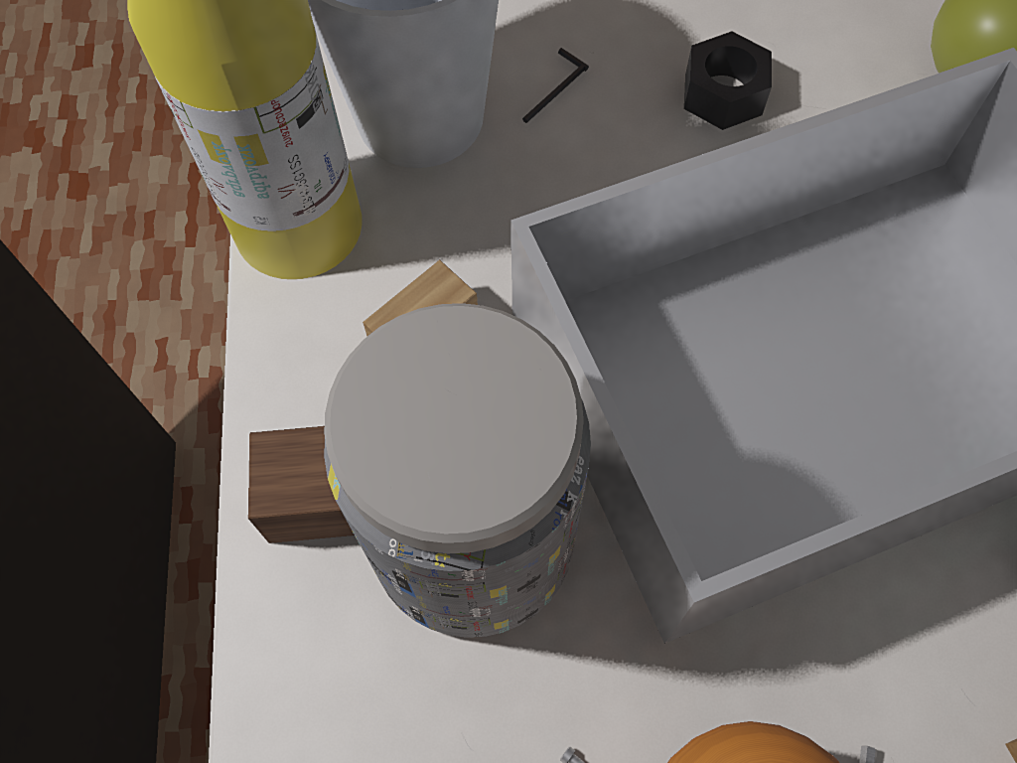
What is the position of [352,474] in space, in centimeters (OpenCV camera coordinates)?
(-4.4, 2.6, 27.8)

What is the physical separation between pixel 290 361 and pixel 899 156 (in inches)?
11.26

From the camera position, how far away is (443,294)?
1.371ft

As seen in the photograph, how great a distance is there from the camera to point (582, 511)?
406 millimetres

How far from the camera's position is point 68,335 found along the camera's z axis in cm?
82.8

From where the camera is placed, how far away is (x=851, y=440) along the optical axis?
41.4 cm

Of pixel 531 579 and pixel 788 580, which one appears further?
pixel 788 580

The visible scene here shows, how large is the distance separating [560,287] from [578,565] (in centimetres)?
11.9

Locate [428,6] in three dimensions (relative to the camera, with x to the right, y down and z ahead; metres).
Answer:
(-0.030, -0.141, 0.375)

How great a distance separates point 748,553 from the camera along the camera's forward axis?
0.395 meters

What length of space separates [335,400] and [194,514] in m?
0.832

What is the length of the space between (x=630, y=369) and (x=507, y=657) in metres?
0.132

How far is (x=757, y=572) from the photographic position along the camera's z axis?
1.054 feet

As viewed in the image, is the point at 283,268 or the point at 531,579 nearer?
the point at 531,579

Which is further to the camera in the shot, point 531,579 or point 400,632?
point 400,632

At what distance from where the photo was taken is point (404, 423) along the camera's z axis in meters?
0.284

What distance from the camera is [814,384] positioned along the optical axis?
0.425 m
